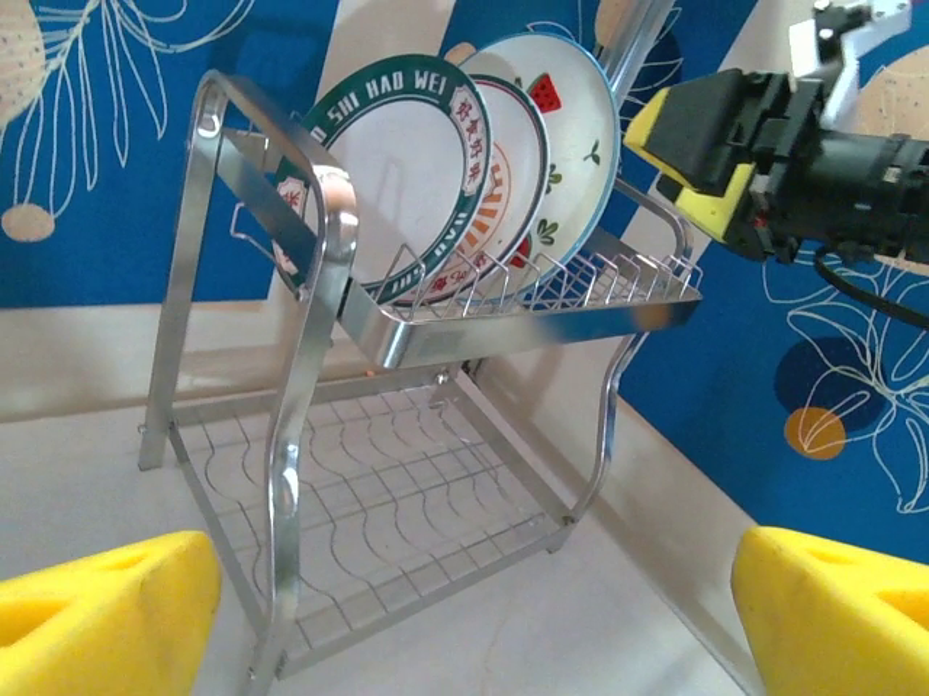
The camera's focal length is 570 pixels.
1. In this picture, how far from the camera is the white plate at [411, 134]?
Its depth is about 0.376 metres.
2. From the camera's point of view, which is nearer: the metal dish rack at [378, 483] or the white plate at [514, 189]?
the white plate
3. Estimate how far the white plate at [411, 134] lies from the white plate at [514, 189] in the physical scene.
Somewhere around 0.078 metres.
